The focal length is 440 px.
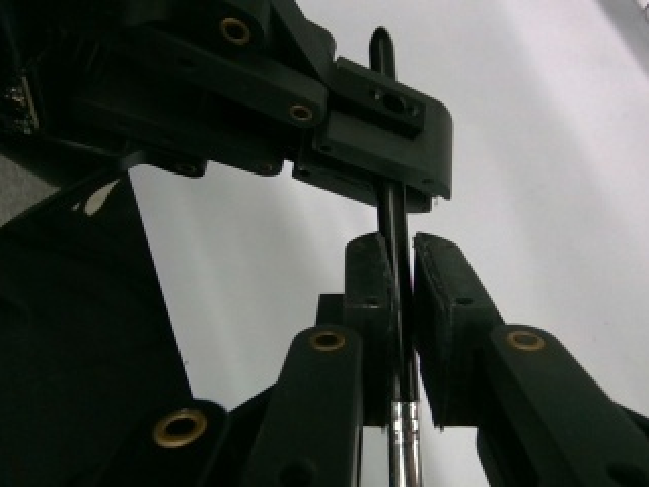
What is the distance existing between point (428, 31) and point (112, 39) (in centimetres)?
21.2

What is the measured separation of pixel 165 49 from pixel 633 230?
0.221 meters

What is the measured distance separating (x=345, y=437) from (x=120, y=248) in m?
0.309

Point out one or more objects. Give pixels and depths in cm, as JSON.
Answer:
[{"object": "thin black pen", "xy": [392, 214], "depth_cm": 9.6}]

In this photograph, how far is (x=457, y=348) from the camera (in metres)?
0.078

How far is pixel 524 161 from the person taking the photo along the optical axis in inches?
8.73

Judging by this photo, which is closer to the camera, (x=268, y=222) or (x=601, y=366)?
(x=601, y=366)

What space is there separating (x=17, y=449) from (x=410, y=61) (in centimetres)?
29.8

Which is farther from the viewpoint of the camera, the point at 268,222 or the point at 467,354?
the point at 268,222

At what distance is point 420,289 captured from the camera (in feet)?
0.299

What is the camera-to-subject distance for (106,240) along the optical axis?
33.7 centimetres

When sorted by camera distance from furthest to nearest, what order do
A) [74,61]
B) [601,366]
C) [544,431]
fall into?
[601,366]
[74,61]
[544,431]

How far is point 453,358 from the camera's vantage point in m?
0.078

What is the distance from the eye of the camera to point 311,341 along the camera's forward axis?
0.074 meters

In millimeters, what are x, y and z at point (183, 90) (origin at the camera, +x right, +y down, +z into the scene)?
(-33, -37, 108)

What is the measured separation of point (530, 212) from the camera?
0.216 metres

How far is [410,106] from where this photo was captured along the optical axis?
0.352ft

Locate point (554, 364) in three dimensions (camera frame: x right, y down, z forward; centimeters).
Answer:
(3.6, 1.9, 6.5)
